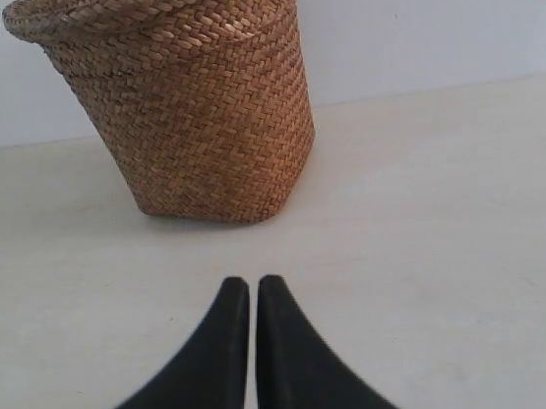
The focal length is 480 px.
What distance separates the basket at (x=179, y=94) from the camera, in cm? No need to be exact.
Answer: The depth is 37 cm.
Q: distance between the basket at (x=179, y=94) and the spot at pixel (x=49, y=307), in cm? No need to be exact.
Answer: That's roughly 23 cm.
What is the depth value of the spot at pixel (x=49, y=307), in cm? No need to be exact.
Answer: 44 cm from the camera.
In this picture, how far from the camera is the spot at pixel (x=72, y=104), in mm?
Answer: The depth is 720 mm.
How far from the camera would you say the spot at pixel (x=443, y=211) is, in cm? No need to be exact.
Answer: It's about 43 cm away.
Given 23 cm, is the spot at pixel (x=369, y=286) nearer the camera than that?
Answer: no
